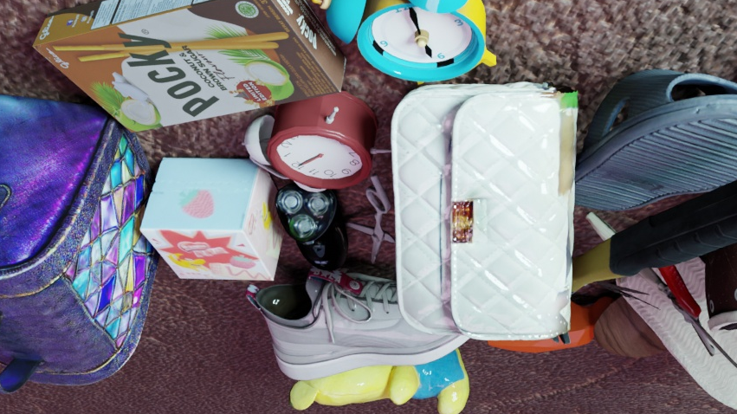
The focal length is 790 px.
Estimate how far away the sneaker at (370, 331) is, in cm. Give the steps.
Edge pixels: (277, 363), (466, 336)
Actual size parallel to the image plane ≈ 20.5 cm
Apparent size = √((466 − 277)² + (363 − 336)²) = 191 px
Distance = focal length × actual size ÷ apparent size = 790 × 20.5 ÷ 191 = 84.8 cm
